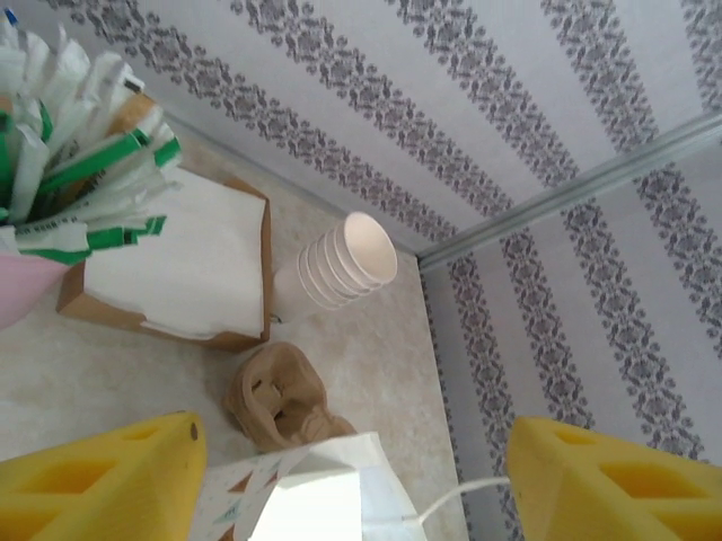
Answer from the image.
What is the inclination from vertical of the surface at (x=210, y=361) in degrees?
90
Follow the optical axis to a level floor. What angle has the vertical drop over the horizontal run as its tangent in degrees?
33
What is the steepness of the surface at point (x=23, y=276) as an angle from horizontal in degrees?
88
